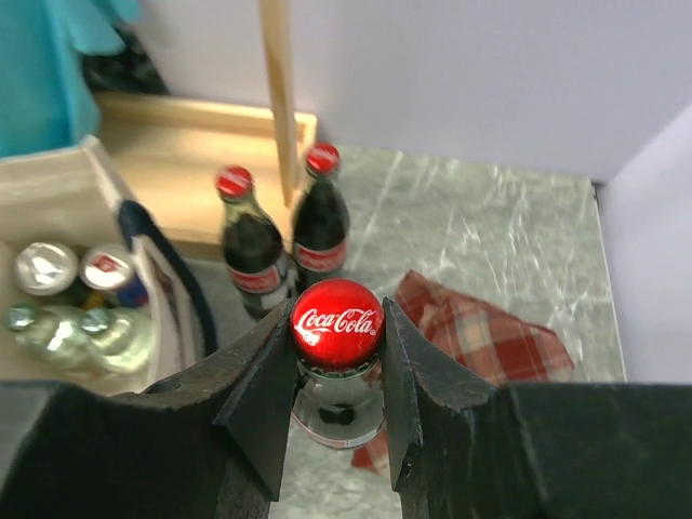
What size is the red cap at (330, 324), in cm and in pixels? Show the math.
Actual size ≈ 2.7 cm
Opposite edges: (291, 324), (383, 324)
Size in pixels = 383 - 291 = 92 px
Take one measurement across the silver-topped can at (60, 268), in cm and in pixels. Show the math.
Actual size ≈ 5.9 cm
Opposite edges: (55, 303), (65, 245)
Size in pixels = sqrt((65 - 55)^2 + (303 - 245)^2) = 59 px
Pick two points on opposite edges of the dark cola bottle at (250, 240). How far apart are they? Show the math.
Actual size ≈ 5.5 cm
Opposite edges: (222, 249), (278, 232)
Size in pixels = sqrt((278 - 222)^2 + (249 - 232)^2) = 59 px
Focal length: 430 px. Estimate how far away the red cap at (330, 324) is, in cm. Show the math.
Distance = focal length * actual size / size in pixels = 430 * 2.7 / 92 = 12.6 cm
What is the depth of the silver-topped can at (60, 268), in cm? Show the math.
Distance = focal length * actual size / size in pixels = 430 * 5.9 / 59 = 43.0 cm
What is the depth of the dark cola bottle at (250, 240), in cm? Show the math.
Distance = focal length * actual size / size in pixels = 430 * 5.5 / 59 = 40.1 cm
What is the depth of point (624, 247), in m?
0.662
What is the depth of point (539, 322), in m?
0.599
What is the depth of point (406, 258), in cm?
62.4
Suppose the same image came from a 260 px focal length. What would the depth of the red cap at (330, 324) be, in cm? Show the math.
Distance = focal length * actual size / size in pixels = 260 * 2.7 / 92 = 7.6 cm
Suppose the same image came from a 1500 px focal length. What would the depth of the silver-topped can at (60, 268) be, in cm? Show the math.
Distance = focal length * actual size / size in pixels = 1500 * 5.9 / 59 = 150.0 cm
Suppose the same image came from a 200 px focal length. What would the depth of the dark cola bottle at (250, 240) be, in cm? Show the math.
Distance = focal length * actual size / size in pixels = 200 * 5.5 / 59 = 18.6 cm
